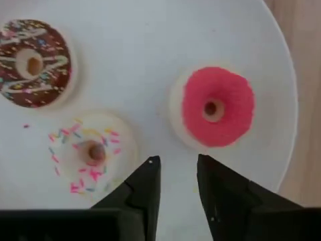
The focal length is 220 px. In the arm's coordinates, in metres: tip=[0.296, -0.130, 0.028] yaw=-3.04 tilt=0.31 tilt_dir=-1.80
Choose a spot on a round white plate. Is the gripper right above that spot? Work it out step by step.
Round white plate: at (141, 40)
Spot straight below the gripper: (170, 152)
Error right in the picture ≈ -0.017 m
Error up in the picture ≈ 0.066 m
Picture right, in the arm's axes = (cos(yaw), sin(yaw)) = (cos(-3.04), sin(-3.04)) = (-0.995, -0.101)
Picture up, in the arm's axes = (-sin(yaw), cos(yaw)) = (0.101, -0.995)
Move = error right * picture right + error up * picture up = -0.017 * (-0.995, -0.101) + 0.066 * (0.101, -0.995) = (0.024, -0.064) m
Target = tip + move = (0.296, -0.130) + (0.024, -0.064) = (0.320, -0.194) m
Distance to move = sqrt(0.024^2 + (-0.064)^2) = 0.068 m
Lined up (within 0.02 m)? 0.068 >= 0.02, so no
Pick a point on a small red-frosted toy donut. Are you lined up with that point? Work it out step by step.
Small red-frosted toy donut: at (217, 106)
Spot straight below the gripper: (170, 152)
Error right in the picture ≈ 0.024 m
Error up in the picture ≈ 0.028 m
Picture right, in the arm's axes = (cos(yaw), sin(yaw)) = (cos(-3.04), sin(-3.04)) = (-0.995, -0.101)
Picture up, in the arm's axes = (-sin(yaw), cos(yaw)) = (0.101, -0.995)
Move = error right * picture right + error up * picture up = 0.024 * (-0.995, -0.101) + 0.028 * (0.101, -0.995) = (-0.021, -0.030) m
Target = tip + move = (0.296, -0.130) + (-0.021, -0.030) = (0.275, -0.160) m
Distance to move = sqrt((-0.021)^2 + (-0.030)^2) = 0.037 m
Lined up (within 0.02 m)? 0.037 >= 0.02, so no
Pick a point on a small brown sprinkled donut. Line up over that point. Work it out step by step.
Small brown sprinkled donut: at (31, 63)
Spot straight below the gripper: (170, 152)
Error right in the picture ≈ -0.076 m
Error up in the picture ≈ 0.051 m
Picture right, in the arm's axes = (cos(yaw), sin(yaw)) = (cos(-3.04), sin(-3.04)) = (-0.995, -0.101)
Picture up, in the arm's axes = (-sin(yaw), cos(yaw)) = (0.101, -0.995)
Move = error right * picture right + error up * picture up = -0.076 * (-0.995, -0.101) + 0.051 * (0.101, -0.995) = (0.081, -0.043) m
Target = tip + move = (0.296, -0.130) + (0.081, -0.043) = (0.377, -0.173) m
Distance to move = sqrt(0.081^2 + (-0.043)^2) = 0.092 m
Lined up already (within 0.02 m)? 0.092 >= 0.02, so no
